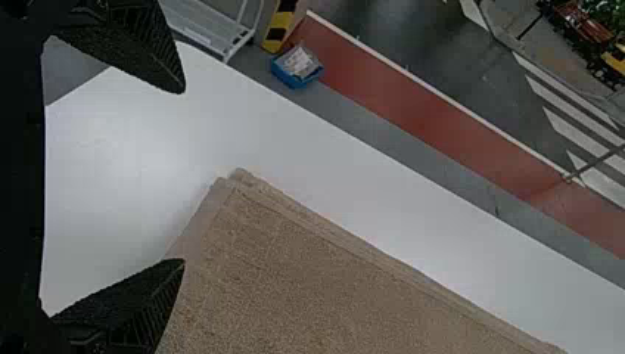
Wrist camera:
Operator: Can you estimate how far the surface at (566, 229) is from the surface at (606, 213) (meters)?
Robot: 0.964 meters
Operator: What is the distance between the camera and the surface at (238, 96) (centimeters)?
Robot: 38.8 centimeters
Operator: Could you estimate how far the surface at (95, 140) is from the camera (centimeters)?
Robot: 27.4 centimeters
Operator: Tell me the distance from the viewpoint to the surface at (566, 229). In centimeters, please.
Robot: 240.1 centimeters
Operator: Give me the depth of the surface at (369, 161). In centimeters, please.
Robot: 42.4 centimeters
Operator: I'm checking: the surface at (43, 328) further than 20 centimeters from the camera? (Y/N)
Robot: N
